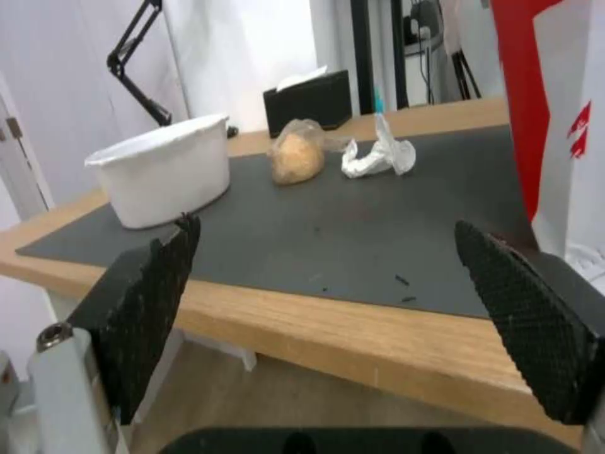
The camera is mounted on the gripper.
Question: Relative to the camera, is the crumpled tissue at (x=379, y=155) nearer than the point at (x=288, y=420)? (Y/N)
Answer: Y

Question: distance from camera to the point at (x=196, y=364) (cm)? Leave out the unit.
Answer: 128.3

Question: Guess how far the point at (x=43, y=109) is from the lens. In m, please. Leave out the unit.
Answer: 0.967

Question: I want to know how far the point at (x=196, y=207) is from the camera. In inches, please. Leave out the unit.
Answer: 19.3

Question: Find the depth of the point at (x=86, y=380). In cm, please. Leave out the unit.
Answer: 6.4

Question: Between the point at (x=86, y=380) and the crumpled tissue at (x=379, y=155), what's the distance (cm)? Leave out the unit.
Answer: 41.3

